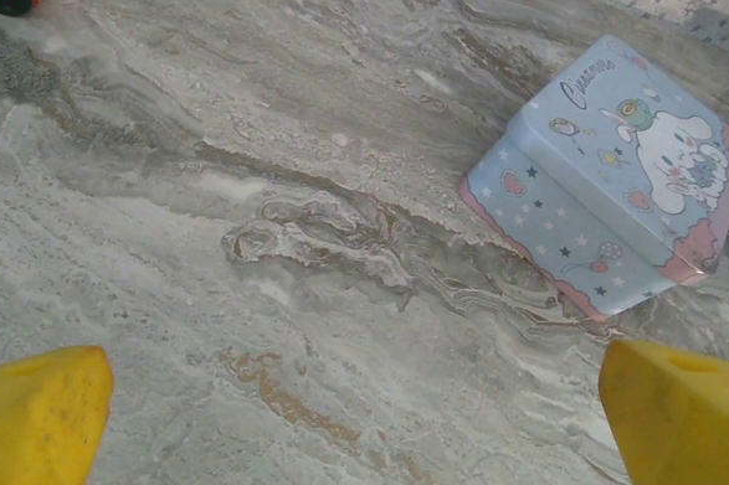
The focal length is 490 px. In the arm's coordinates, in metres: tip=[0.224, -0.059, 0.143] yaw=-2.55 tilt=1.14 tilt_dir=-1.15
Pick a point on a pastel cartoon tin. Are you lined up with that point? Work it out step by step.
Pastel cartoon tin: at (609, 180)
Going straight down, the gripper lands at: (238, 469)
Offset right in the picture ≈ 0.167 m
Offset up in the picture ≈ 0.134 m
Picture right, in the arm's axes = (cos(yaw), sin(yaw)) = (cos(-2.55), sin(-2.55)) = (-0.830, -0.558)
Picture up, in the arm's axes = (-sin(yaw), cos(yaw)) = (0.558, -0.830)
Move = offset right * picture right + offset up * picture up = 0.167 * (-0.830, -0.558) + 0.134 * (0.558, -0.830) = (-0.064, -0.204) m
New position = tip + move = (0.224, -0.059) + (-0.064, -0.204) = (0.160, -0.263) m
Length of the move = sqrt((-0.064)^2 + (-0.204)^2) = 0.214 m
Lined up (within 0.02 m)? 0.214 >= 0.02, so no
